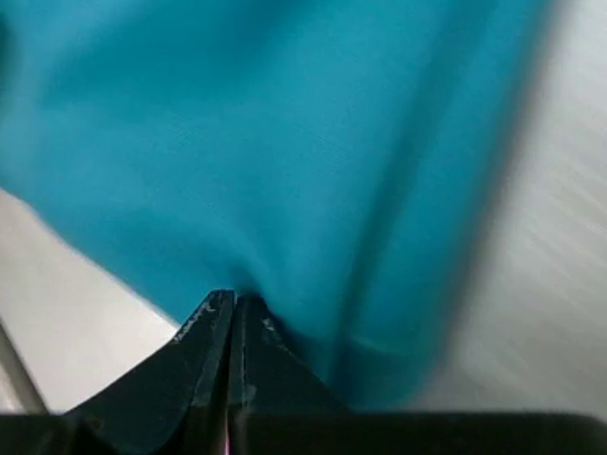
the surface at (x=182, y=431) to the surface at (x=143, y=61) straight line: 132 mm
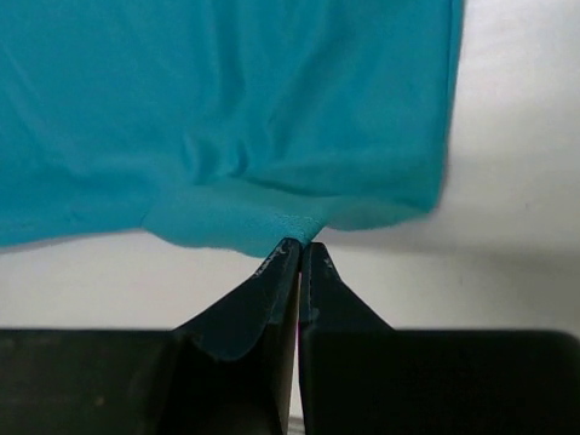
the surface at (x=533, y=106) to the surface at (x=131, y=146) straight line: 240 mm
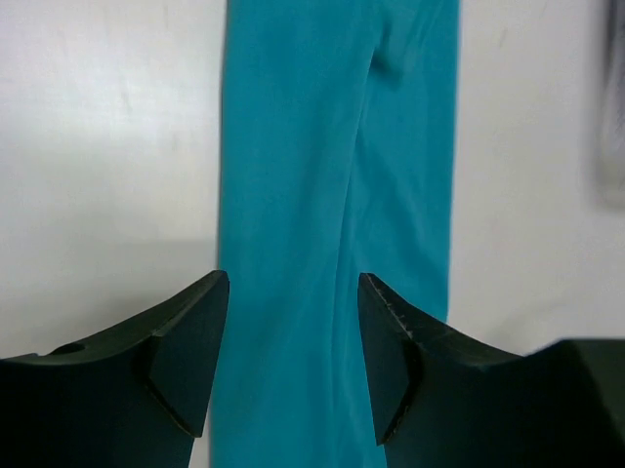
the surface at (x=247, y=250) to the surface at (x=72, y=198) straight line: 106 mm
